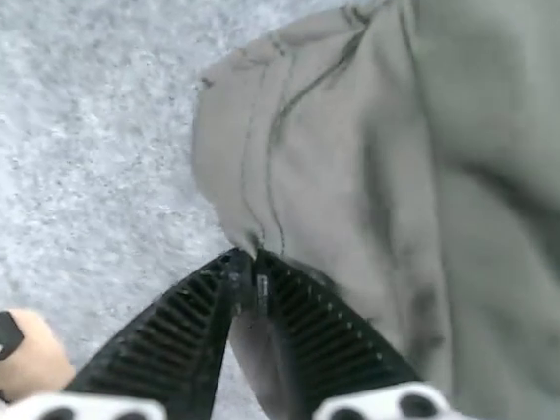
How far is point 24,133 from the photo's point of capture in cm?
12.8

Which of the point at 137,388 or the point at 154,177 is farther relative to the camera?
the point at 154,177

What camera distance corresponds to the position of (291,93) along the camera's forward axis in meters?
0.115

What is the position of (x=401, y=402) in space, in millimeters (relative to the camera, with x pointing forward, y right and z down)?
(78, 21, 33)

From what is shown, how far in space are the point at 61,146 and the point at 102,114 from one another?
1.7 cm

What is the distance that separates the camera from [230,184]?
0.128m

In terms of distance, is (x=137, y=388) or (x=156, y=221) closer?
(x=137, y=388)

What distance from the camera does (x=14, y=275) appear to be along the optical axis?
0.152m

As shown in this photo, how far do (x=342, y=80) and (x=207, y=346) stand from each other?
7.1cm

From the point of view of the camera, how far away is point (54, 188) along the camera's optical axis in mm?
136

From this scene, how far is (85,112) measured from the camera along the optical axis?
4.91 inches

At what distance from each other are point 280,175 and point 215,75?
0.104ft

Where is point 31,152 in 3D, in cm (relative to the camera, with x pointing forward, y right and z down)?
(13.1, -7.2, -1.7)

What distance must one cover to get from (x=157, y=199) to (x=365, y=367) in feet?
0.265

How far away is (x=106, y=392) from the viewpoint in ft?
0.266

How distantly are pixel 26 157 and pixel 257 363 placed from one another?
0.096 metres

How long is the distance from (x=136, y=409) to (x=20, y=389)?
0.449ft

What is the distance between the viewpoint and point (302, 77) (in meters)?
0.114

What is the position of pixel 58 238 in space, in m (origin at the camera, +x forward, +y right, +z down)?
(0.145, -0.071, 0.009)

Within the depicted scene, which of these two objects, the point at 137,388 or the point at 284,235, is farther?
the point at 284,235

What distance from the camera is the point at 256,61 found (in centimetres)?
11.4
